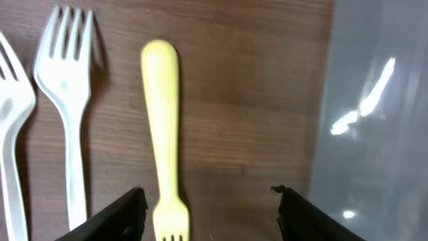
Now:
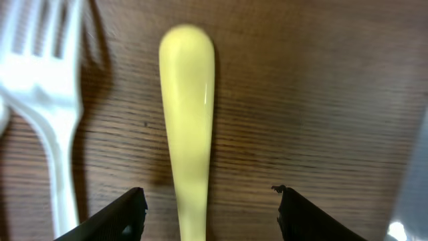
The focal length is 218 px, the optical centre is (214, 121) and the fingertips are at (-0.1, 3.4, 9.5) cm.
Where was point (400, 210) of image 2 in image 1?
[317, 166]
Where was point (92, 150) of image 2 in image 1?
[95, 126]
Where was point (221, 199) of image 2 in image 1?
[189, 161]
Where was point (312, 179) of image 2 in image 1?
[254, 146]
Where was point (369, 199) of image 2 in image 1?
[295, 160]
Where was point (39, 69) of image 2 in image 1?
[65, 68]
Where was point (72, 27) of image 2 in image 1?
[85, 41]
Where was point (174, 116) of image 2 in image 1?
[152, 110]
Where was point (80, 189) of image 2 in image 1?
[86, 156]
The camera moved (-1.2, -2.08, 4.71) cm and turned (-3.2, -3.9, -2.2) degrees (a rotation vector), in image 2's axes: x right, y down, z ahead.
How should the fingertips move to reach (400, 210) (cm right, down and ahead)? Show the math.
Same point in image 1: (317, 166)
Lens distortion: small
Without the rotation = (317, 166) rotated by (3.2, 3.9, 2.2) degrees = (333, 159)
Disparity in x = 333 − 400 = -67 px
Pixels from centre = 333 − 214 = 119 px
Depth = (focal length × move right − pixels from centre × move ahead) / disparity = (218 × (-1.2) − 119 × 4.71) / (-67) = (-261.6 − 560.49) / (-67) = -822.09 / (-67) = 12.3 cm
Right of the camera ≈ 10.7 cm
Down from the camera ≈ 5.1 cm
Offset = (right, down, depth) − fingertips = (10.7, 5.1, 12.3) − (-0.1, 3.4, 9.5) = (10.8, 1.7, 2.8) cm
Between the fingers? no
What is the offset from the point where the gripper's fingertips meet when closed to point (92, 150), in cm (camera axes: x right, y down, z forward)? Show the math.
Same point in image 1: (95, 126)
Lens distortion: small
Without the rotation = (95, 126) rotated by (3.2, 3.9, 2.2) degrees = (114, 110)
Disparity in y = 110 − 150 = -40 px
Pixels from centre = 110 − 121 = -11 px
Depth = (focal length × move down − pixels from centre × move ahead) / disparity = (218 × (-2.08) − (-11) × 4.71) / (-40) = (-453.44 − (-51.81)) / (-40) = -401.63 / (-40) = 10.0 cm
Right of the camera = (x − centre x) × depth / focal length = (92 − 214) × 10.0 / 218 = -5.6 cm
Down from the camera = (y − centre y) × depth / focal length = (150 − 121) × 10.0 / 218 = 1.3 cm
Offset = (right, down, depth) − fingertips = (-5.6, 1.3, 10.0) − (-0.1, 3.4, 9.5) = (-5.5, -2.1, 0.5) cm
Between the fingers? no
